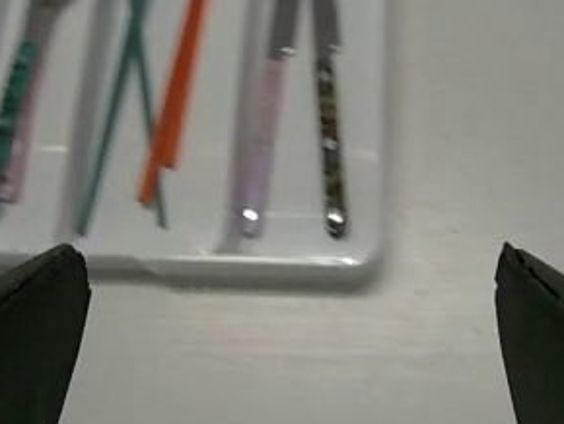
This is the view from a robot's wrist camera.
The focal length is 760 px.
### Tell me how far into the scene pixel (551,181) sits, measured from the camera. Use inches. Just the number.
17.5

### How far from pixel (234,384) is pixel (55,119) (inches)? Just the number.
8.3

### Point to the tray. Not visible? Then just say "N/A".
(107,259)

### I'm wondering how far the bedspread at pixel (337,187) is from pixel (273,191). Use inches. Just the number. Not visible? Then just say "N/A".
N/A

